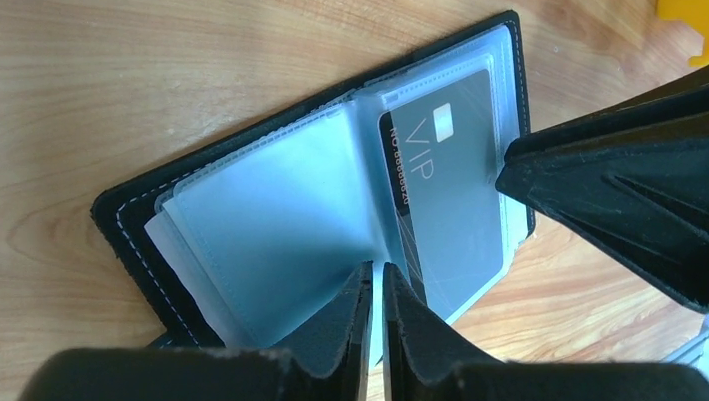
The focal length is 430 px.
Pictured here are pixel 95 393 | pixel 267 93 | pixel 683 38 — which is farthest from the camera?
pixel 683 38

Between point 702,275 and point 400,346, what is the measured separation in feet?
0.391

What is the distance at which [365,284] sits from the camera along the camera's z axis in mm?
122

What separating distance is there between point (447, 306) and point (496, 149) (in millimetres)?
63

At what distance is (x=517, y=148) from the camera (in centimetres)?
16.3

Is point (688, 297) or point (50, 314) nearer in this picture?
point (50, 314)

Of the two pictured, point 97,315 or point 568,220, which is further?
point 568,220

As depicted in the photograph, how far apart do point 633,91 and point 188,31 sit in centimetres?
25.5

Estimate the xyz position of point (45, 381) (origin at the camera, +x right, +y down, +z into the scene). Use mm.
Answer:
(-23, 13, 33)

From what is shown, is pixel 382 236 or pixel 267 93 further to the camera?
pixel 382 236

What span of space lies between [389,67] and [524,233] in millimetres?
101

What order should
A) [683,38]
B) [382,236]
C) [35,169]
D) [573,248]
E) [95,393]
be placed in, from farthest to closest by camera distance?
[683,38], [573,248], [382,236], [35,169], [95,393]

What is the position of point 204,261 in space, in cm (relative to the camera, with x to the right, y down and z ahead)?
(-3.8, 1.6, 11.1)

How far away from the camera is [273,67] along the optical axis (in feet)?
0.388

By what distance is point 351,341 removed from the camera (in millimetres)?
83

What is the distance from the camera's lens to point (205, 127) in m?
0.111

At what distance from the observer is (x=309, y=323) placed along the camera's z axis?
9.1cm

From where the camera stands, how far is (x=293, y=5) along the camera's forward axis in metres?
0.117

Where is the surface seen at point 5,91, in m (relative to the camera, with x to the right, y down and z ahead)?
(-0.067, -0.021, 0.088)

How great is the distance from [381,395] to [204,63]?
0.473ft

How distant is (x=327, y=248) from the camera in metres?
0.134

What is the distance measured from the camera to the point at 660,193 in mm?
130

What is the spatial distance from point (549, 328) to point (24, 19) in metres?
0.282
